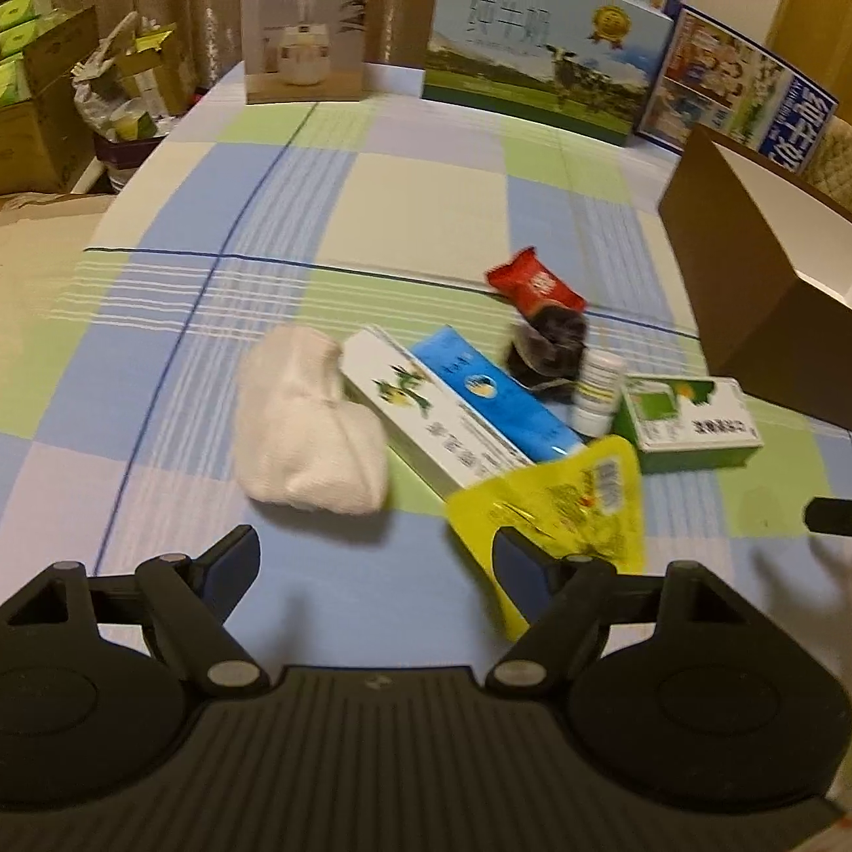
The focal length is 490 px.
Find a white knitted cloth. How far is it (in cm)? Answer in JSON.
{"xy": [309, 447], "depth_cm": 20.0}
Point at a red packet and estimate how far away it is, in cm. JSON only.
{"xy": [527, 282], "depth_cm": 32.0}
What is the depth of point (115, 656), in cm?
5.8
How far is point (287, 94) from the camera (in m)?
0.461
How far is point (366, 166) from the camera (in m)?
0.410
